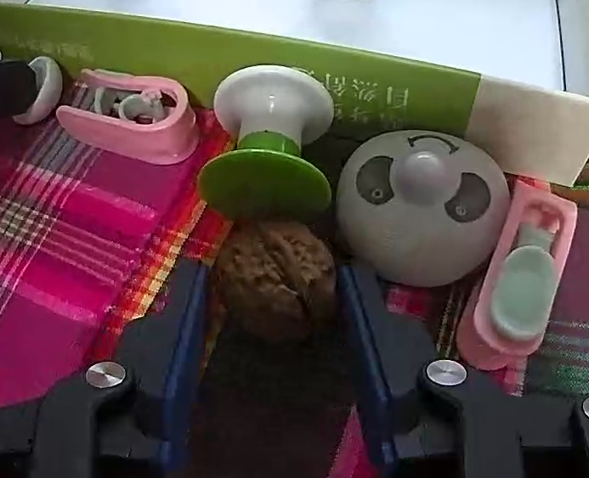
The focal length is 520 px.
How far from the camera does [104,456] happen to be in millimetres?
71

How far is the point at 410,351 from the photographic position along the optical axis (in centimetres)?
9.1

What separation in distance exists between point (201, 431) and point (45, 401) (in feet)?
0.165

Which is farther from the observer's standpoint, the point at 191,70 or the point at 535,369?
the point at 191,70

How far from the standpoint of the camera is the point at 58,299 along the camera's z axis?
136 mm

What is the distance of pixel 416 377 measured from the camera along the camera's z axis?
84 millimetres

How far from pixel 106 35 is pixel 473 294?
0.129 meters

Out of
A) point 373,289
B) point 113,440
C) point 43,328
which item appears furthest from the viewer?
point 43,328

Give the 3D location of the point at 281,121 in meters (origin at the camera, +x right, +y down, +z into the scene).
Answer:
(-0.003, -0.030, 0.131)

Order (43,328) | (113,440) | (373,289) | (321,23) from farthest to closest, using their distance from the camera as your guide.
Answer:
(321,23) > (43,328) > (373,289) > (113,440)

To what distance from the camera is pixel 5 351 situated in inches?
5.05

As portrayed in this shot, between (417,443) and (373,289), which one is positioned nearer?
(417,443)

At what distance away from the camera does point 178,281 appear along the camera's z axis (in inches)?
4.35

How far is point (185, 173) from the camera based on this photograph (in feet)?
0.507

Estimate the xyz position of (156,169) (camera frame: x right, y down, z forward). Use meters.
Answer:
(-0.042, -0.021, 0.156)

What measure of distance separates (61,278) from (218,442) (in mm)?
65

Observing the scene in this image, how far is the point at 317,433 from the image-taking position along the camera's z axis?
0.116m

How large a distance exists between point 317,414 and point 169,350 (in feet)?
0.147

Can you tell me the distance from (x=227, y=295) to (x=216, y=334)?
0.020 metres

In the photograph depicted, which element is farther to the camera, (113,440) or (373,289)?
(373,289)

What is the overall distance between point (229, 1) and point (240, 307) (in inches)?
5.46

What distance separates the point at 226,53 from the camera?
138 mm

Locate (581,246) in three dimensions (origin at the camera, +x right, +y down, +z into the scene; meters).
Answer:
(0.081, 0.005, 0.133)
